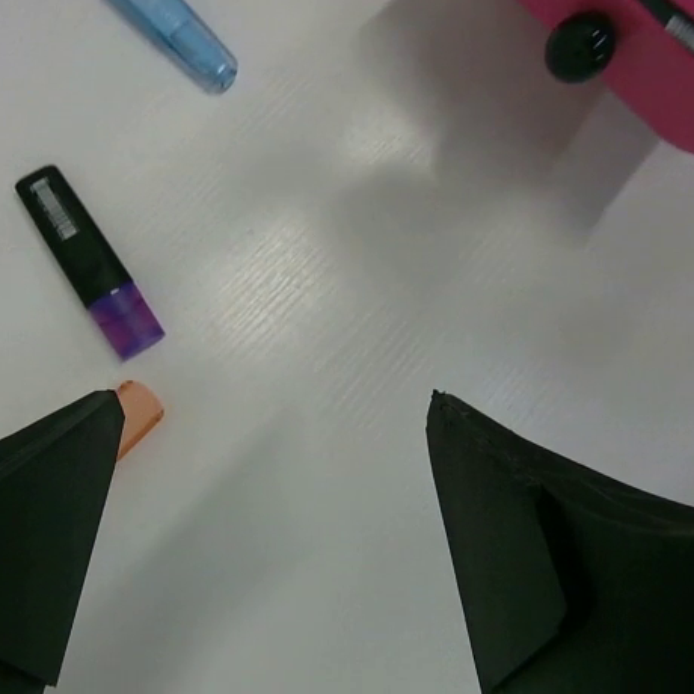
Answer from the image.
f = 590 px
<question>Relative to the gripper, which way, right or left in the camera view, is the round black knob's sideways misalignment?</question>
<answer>Right</answer>
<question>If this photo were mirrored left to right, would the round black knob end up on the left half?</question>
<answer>Yes</answer>
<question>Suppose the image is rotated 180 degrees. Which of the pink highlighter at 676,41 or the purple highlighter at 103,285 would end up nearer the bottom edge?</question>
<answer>The pink highlighter</answer>
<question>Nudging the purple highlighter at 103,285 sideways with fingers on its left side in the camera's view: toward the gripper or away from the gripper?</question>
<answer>Toward the gripper</answer>
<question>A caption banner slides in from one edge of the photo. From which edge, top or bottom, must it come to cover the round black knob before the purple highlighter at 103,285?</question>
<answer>Top</answer>
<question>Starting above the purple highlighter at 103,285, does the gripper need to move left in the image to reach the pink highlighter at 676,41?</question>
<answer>No</answer>
